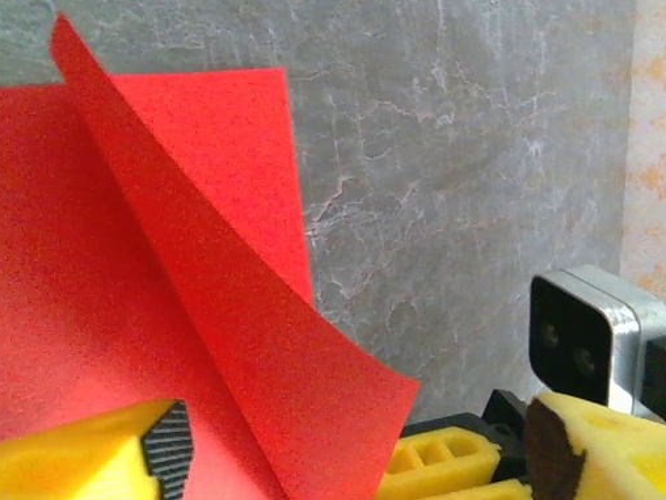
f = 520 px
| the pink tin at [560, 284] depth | not in frame |
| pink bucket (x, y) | not in this picture |
| measured distance the spot at [140, 406] to the spot at [434, 330] | 0.17m |
| spatial distance the spot at [420, 130] to the spot at [11, 139] | 0.16m |
| the paper at [131, 284] depth | 0.12m |
